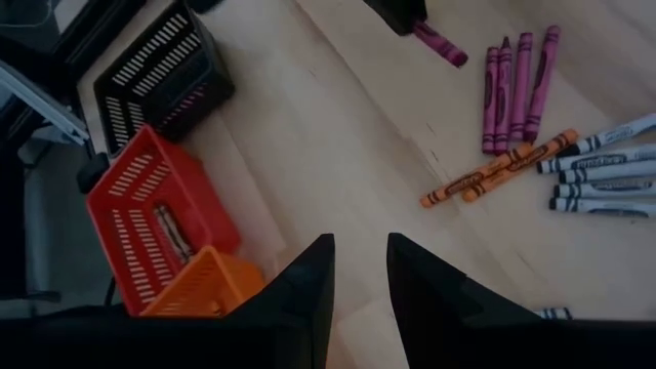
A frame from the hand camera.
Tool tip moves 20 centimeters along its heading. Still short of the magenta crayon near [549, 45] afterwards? Nope.
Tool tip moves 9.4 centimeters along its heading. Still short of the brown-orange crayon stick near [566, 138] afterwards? Yep.
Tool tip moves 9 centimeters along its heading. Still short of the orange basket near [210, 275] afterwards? Yep.
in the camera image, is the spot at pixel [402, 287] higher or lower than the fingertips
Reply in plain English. In the camera image, the spot at pixel [402, 287] appears lower than the fingertips.
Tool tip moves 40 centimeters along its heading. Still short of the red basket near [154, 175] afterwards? Nope.
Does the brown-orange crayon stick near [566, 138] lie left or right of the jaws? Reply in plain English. Looks like right.
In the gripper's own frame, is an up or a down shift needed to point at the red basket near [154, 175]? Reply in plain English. For pointing at the red basket near [154, 175], the required vertical shift in the gripper's frame is down.
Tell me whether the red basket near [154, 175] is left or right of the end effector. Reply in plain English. Pretty sure it's left.
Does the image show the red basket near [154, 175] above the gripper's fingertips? Yep.
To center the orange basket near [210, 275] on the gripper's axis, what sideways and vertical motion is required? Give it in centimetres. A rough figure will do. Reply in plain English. In the end effector's frame, pointing the fingers straight at the orange basket near [210, 275] calls for a shift of 11 centimeters to the left and 12 centimeters down.
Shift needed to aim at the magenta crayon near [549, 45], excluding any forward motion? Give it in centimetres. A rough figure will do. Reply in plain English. Roughly 14 centimeters to the right and 7 centimeters up.
